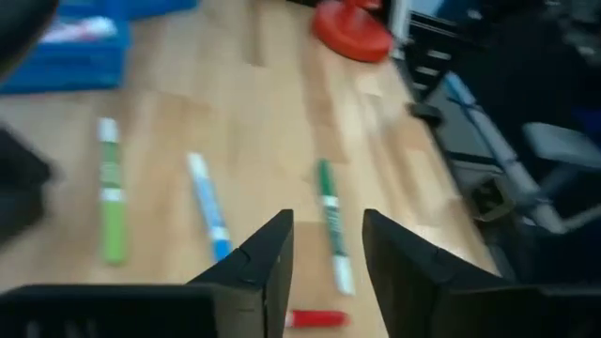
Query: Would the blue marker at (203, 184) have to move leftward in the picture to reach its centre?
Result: no
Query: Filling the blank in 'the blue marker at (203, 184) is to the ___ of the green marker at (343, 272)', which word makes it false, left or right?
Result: right
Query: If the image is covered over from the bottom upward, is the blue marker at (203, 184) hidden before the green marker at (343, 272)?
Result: no
